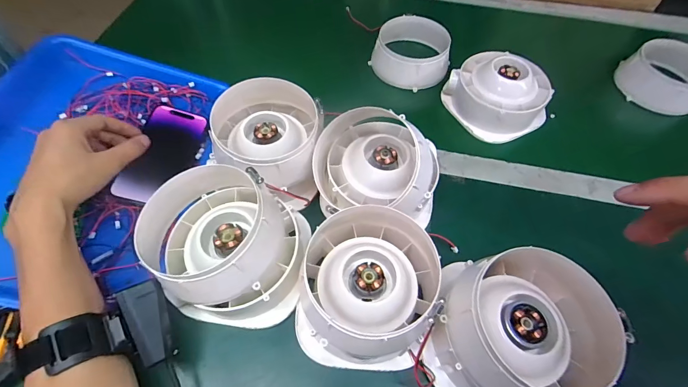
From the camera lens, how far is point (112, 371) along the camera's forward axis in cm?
27.0

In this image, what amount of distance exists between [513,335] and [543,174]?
0.851ft

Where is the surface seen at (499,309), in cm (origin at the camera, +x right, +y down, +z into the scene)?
(13.4, 9.9, 29.6)

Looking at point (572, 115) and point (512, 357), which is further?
point (572, 115)

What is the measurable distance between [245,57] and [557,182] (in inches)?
37.91

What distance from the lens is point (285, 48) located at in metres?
1.09

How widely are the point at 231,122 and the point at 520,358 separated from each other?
15.45 inches

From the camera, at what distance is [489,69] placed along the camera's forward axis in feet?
1.59

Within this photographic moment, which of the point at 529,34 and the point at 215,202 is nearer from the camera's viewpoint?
the point at 215,202

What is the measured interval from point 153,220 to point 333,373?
0.735ft

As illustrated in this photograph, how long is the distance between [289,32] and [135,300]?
958 millimetres

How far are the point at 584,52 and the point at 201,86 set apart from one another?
2.178 feet

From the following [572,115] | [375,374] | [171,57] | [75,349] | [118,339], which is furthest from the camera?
[171,57]

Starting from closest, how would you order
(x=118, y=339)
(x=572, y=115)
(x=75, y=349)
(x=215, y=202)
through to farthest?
(x=75, y=349)
(x=118, y=339)
(x=215, y=202)
(x=572, y=115)

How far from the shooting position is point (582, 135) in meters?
0.64

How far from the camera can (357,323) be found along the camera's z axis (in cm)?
30.5

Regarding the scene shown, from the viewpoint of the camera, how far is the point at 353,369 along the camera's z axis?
328mm

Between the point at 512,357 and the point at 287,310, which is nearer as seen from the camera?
the point at 512,357

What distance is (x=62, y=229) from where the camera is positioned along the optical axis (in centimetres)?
29.8

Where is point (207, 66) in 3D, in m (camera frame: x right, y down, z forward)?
(-0.395, -0.366, 0.992)

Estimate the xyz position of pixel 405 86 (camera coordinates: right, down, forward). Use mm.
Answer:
(98, -170, 548)

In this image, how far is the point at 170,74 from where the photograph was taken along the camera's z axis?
490mm

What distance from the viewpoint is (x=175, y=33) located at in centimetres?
87.5
